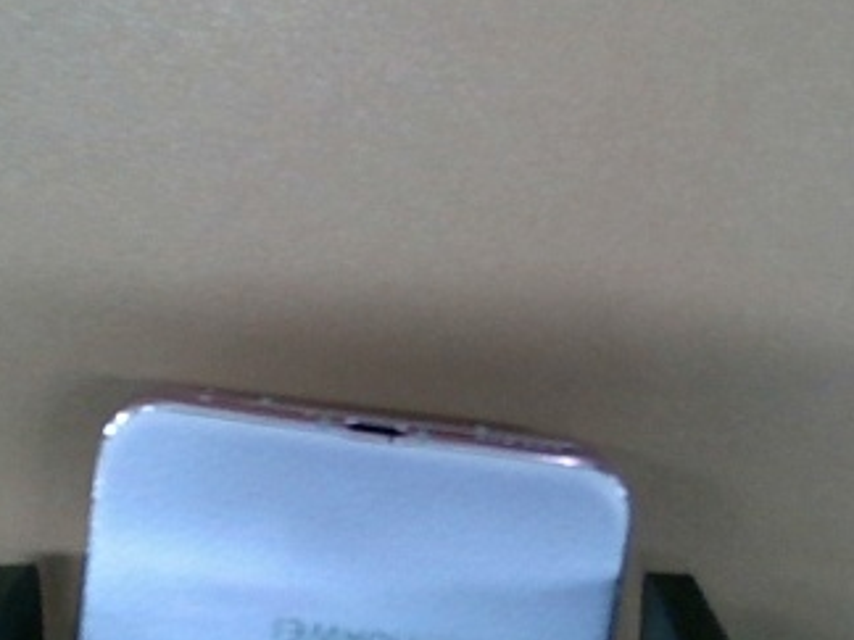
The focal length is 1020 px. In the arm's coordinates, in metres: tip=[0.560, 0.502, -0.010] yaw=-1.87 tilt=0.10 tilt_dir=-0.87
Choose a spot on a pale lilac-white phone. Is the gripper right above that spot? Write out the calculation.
Pale lilac-white phone: at (343, 630)
Going straight down, the gripper lands at: (350, 595)
Error right in the picture ≈ -0.001 m
Error up in the picture ≈ 0.005 m (measured parallel to the ground, though from here the point appears below the landing spot)
Picture right, in the arm's axes = (cos(yaw), sin(yaw)) = (cos(-1.87), sin(-1.87)) = (-0.295, -0.956)
Picture up, in the arm's axes = (-sin(yaw), cos(yaw)) = (0.956, -0.295)
Move = error right × picture right + error up × picture up = -0.001 × (-0.295, -0.956) + 0.005 × (0.956, -0.295) = (0.005, -0.001) m
New position = tip + move = (0.560, 0.502) + (0.005, -0.001) = (0.565, 0.501) m
Distance to move = √(0.005² + (-0.001)²) = 0.005 m
Lined up (within 0.02 m)? 0.005 < 0.02, so yes
